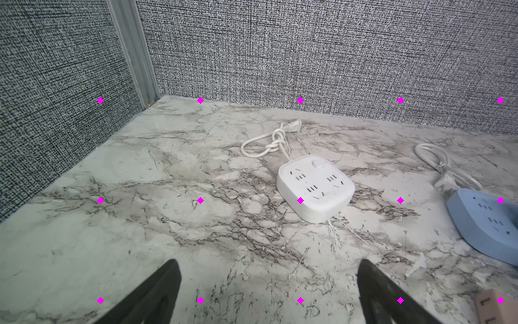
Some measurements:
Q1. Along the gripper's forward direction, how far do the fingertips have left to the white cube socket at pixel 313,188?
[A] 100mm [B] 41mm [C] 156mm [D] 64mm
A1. C

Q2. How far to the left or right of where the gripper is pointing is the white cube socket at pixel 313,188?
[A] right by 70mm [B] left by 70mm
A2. A

